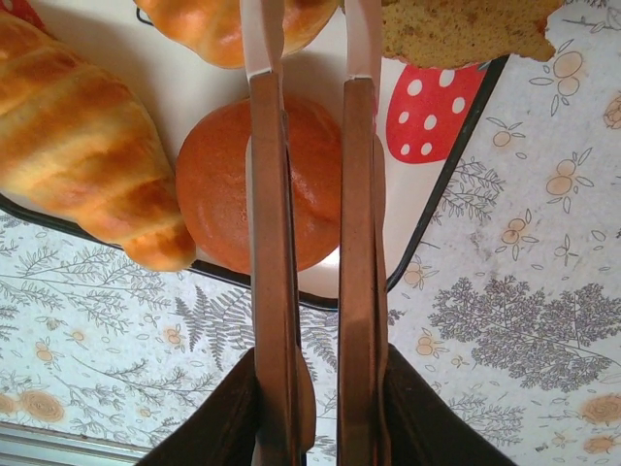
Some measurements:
> Can you estimate how far the spot at (x=106, y=417) is from the spot at (x=82, y=106), in cm? Round it. Answer in a sentence.
In the real scene, the spot at (x=82, y=106) and the spot at (x=106, y=417) are separated by 28cm, point to point.
> Estimate the camera's range to the spot at (x=106, y=417). Give it in cm. Round it. Answer in a sentence.
The range from the camera to the spot at (x=106, y=417) is 33cm.
> Quick one: the spot at (x=272, y=137) or the spot at (x=454, y=430), which is farther out from the camera? Answer in a sentence.
Comparing the spot at (x=454, y=430) with the spot at (x=272, y=137), the object at greater depth is the spot at (x=272, y=137).
> closer to camera: the spot at (x=235, y=185) or the spot at (x=516, y=235)? Answer in a sentence.
Looking at the spot at (x=235, y=185) and the spot at (x=516, y=235), what sits nearer the lens is the spot at (x=235, y=185).
